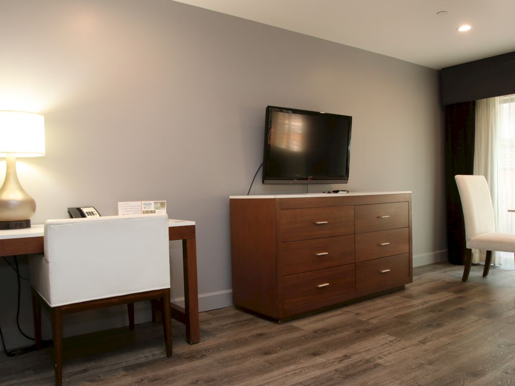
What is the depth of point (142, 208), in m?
2.79
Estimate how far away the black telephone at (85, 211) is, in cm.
256.8
